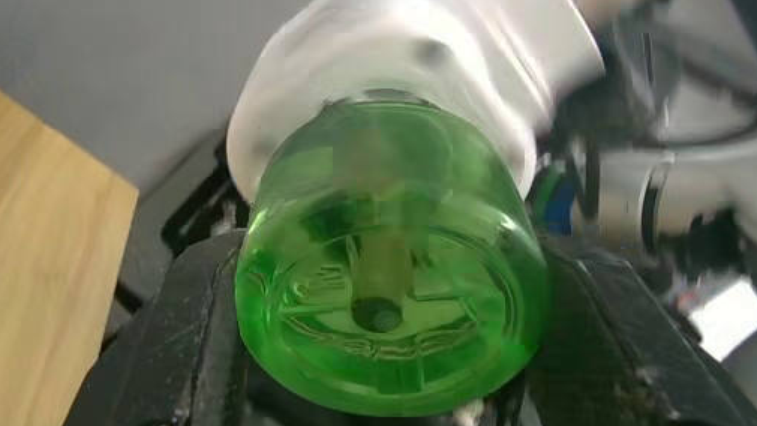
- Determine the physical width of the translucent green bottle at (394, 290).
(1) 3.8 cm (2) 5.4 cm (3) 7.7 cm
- (1)
